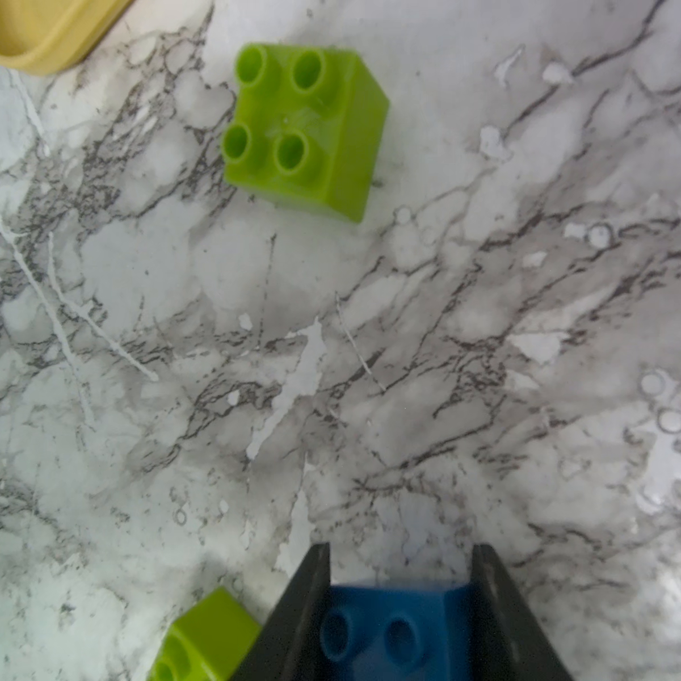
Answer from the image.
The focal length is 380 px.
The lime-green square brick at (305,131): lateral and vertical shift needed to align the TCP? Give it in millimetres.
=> left by 20 mm, up by 90 mm
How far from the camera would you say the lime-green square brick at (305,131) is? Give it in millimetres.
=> 86 mm
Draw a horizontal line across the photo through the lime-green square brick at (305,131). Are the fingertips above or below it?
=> below
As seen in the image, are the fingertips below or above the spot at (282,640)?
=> above
